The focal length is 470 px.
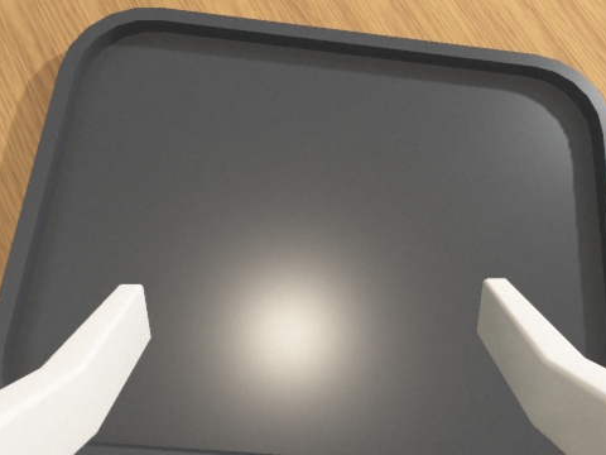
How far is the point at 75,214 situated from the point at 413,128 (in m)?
0.165

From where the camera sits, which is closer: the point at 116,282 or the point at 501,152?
the point at 116,282

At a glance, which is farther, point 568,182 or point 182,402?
point 568,182

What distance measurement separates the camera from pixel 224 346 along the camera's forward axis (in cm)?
20.2

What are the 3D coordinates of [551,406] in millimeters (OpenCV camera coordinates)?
(41, 29, 76)

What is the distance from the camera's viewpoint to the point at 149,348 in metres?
0.201

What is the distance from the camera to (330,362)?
0.203 m

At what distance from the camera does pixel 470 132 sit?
0.236 meters

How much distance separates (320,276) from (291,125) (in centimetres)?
7.6

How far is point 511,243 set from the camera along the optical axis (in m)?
0.221

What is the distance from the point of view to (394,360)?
0.204 m

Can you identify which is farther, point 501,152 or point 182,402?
point 501,152

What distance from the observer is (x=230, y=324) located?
20.5 centimetres

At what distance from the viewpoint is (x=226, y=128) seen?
0.755 ft

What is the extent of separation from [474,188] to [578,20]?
0.128m

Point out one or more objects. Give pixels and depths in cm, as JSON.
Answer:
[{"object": "tray", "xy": [314, 234], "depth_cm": 21.8}]

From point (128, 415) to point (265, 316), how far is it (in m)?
0.067

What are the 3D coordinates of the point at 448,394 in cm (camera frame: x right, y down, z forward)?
(6.3, 7.2, 20.1)
